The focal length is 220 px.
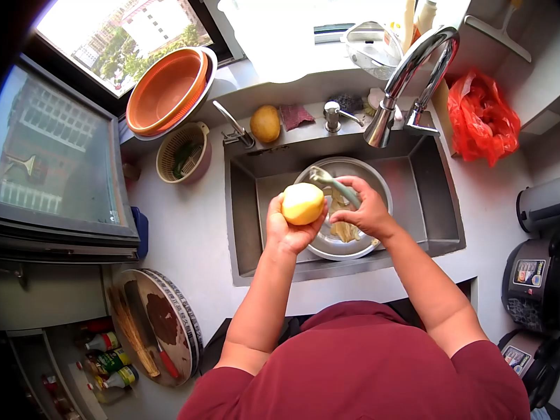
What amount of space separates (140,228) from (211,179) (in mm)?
305

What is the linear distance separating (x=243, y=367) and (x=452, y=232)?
628 millimetres

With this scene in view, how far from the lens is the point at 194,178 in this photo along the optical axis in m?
0.646

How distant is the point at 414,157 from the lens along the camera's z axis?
26.18 inches

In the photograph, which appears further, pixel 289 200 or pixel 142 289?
pixel 142 289

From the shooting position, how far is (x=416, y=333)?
215 millimetres

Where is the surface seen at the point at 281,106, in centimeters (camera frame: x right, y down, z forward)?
(-0.2, -31.0, 59.5)

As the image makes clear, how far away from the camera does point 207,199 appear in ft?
2.098

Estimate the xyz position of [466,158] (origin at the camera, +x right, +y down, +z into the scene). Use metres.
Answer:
(0.474, -0.142, 0.390)

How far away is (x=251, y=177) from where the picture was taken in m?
0.796

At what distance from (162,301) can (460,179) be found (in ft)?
3.109

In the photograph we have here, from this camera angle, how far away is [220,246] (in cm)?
60.3

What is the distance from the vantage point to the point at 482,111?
0.342 metres

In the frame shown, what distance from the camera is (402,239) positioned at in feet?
1.041

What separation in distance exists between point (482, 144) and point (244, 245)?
27.42 inches

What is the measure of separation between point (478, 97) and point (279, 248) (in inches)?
26.85

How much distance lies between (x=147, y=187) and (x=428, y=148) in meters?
0.993

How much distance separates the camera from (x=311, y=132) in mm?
604

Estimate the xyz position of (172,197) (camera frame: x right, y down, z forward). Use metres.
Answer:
(-0.368, -0.046, 0.669)
